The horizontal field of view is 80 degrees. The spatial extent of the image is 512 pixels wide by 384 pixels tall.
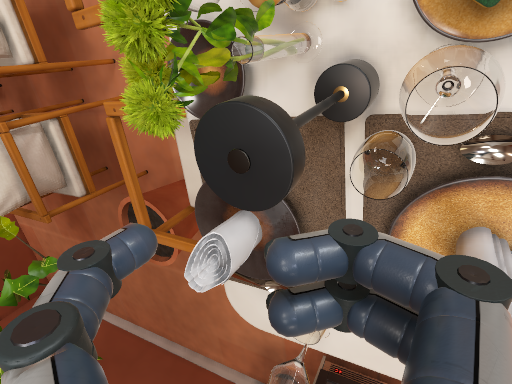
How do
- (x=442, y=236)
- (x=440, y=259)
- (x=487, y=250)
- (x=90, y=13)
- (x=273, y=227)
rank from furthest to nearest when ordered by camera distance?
(x=90, y=13) → (x=273, y=227) → (x=442, y=236) → (x=487, y=250) → (x=440, y=259)

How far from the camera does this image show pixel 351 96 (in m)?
0.408

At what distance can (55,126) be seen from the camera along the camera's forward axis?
4.928 feet

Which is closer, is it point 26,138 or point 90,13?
point 90,13

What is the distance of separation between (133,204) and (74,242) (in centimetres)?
243.2

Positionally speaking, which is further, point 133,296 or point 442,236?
point 133,296

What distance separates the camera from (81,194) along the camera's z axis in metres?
1.649

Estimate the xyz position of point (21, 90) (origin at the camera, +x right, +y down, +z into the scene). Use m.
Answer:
(-1.763, -0.763, 2.300)

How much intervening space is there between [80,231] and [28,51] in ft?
6.111

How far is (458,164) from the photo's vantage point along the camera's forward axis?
1.439 feet

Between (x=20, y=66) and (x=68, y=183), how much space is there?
0.584 meters

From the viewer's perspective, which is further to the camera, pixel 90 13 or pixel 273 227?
pixel 90 13

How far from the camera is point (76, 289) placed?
8.3cm

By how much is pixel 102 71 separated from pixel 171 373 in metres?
2.386

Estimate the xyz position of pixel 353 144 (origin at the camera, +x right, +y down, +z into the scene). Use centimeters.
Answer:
(16.0, -7.8, 50.2)

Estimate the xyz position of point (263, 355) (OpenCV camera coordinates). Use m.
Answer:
(0.055, 1.195, 2.237)

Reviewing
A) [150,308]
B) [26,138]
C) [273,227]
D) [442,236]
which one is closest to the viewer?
[442,236]

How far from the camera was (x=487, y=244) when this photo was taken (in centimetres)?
41.6

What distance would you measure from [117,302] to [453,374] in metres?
3.553

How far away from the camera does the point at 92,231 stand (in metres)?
2.713

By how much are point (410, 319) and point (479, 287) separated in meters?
0.023

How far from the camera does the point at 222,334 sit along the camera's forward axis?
2.389m

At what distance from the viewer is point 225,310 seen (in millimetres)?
2228
